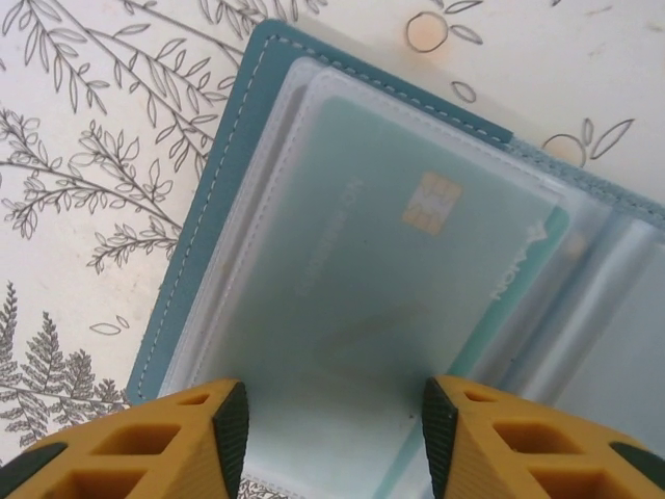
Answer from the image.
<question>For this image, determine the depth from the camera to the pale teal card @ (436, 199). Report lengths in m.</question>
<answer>0.083m</answer>
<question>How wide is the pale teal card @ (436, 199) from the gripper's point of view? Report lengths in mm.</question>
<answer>54mm</answer>
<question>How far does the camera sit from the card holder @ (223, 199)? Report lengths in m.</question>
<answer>0.097m</answer>
